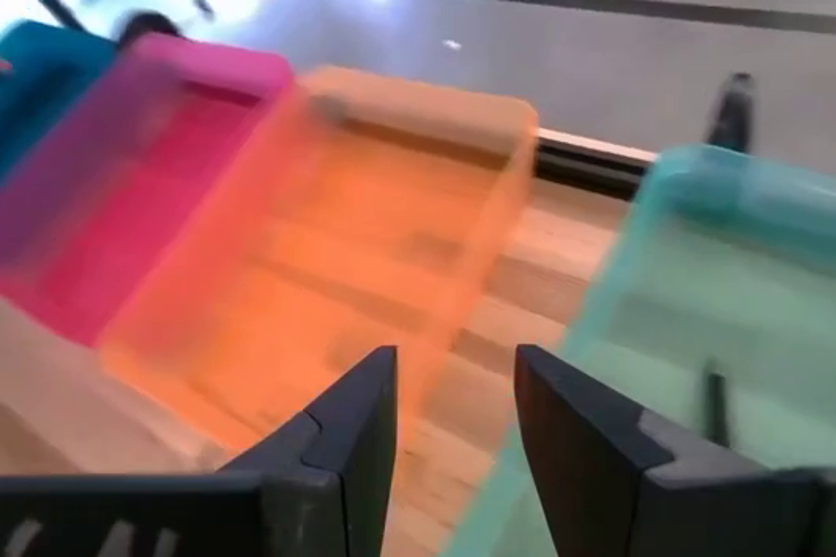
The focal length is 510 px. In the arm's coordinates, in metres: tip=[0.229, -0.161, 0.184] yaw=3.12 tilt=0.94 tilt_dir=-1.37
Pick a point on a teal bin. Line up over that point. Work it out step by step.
Teal bin: at (748, 291)
Where the gripper would land: (541, 498)
Gap right in the image ≈ 0.131 m
Gap up in the image ≈ 0.106 m
Image right, in the arm's axes = (cos(yaw), sin(yaw)) = (cos(3.12), sin(3.12)) = (-1.000, 0.022)
Image up, in the arm's axes = (-sin(yaw), cos(yaw)) = (-0.022, -1.000)
Move = gap right × image right + gap up × image up = 0.131 × (-1.000, 0.022) + 0.106 × (-0.022, -1.000) = (-0.133, -0.103) m
Target = tip + move = (0.229, -0.161) + (-0.133, -0.103) = (0.096, -0.264) m
Length of the move = √((-0.133)² + (-0.103)²) = 0.168 m
Lined up before the move (within 0.02 m)? 0.168 ≥ 0.02, so no
